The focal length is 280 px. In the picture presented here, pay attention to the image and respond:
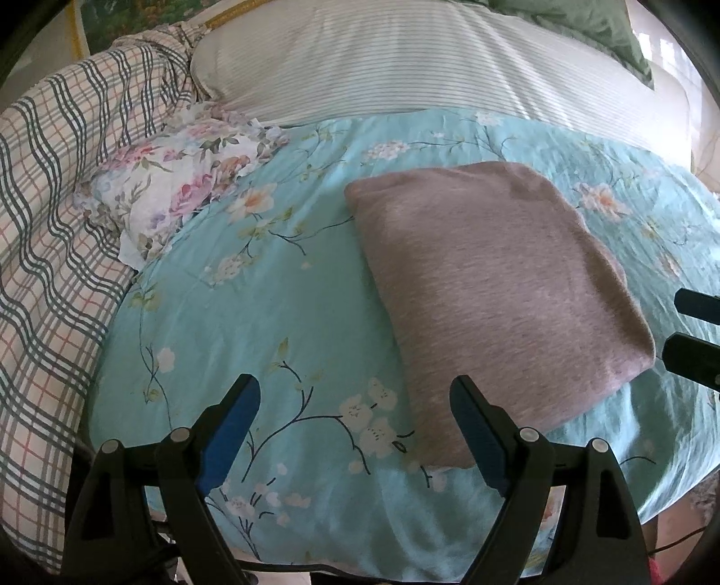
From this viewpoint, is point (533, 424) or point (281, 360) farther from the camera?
point (281, 360)

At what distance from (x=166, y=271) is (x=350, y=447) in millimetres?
374

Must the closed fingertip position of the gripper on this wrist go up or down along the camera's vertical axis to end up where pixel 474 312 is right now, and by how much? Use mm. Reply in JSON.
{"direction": "up", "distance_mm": 28}

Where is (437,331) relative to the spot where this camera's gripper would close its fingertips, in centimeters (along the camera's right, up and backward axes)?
(5.4, 1.5, -4.4)

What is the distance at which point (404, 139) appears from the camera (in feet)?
1.452

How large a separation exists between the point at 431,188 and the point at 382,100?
381 millimetres

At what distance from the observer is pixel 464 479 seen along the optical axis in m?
0.146

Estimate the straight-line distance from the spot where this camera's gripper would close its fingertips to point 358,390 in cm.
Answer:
8.1

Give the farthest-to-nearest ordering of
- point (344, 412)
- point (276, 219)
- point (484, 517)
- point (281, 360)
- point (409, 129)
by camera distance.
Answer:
point (409, 129) → point (276, 219) → point (281, 360) → point (344, 412) → point (484, 517)

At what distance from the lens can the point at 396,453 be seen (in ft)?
0.550

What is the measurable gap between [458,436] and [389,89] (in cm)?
62.6

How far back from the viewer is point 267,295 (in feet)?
0.946

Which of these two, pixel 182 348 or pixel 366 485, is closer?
pixel 366 485

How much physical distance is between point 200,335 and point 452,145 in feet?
1.589

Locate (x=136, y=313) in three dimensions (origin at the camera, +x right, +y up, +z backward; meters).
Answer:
(-0.315, -0.018, -0.313)

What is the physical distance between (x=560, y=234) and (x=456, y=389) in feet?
0.669

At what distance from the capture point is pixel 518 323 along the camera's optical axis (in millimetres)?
172

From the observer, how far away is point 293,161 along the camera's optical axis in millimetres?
473

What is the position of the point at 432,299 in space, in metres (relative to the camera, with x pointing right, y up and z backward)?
(0.054, 0.001, -0.184)

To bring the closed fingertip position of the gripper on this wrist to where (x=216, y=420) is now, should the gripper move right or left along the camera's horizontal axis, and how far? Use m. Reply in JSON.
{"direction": "left", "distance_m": 0.046}

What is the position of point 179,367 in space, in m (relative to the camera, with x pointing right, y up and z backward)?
(-0.184, -0.069, -0.247)

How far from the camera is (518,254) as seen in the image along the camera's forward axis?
201 millimetres

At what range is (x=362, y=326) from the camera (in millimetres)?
240

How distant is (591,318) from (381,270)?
0.615 feet

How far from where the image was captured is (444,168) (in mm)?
311

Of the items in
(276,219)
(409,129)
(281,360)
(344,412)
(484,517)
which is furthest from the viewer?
(409,129)

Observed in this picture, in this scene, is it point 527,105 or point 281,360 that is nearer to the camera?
point 281,360
